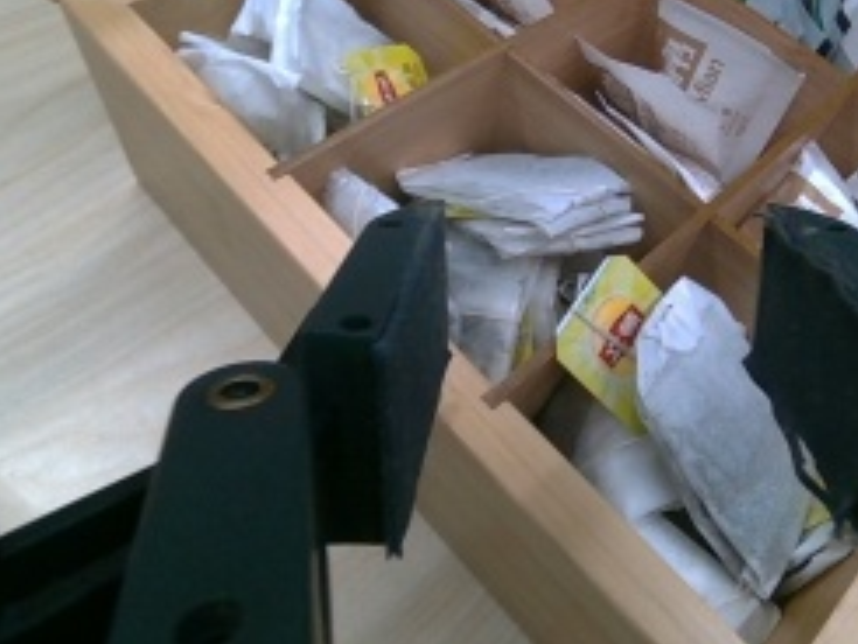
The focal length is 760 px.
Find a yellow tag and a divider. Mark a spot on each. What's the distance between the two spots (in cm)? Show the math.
Yellow tag: at (604, 330), depth ≈ 15.6 cm
Divider: at (534, 376), depth ≈ 15.0 cm
Difference across the image ≈ 1.6 cm
Depth difference = 15.6 - 15.0 = 0.6 cm
Total distance = √(difference across the image² + depth difference²) = √(1.6² + 0.6²) = 1.7 cm
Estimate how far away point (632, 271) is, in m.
0.164
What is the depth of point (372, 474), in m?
0.076
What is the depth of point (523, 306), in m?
0.177
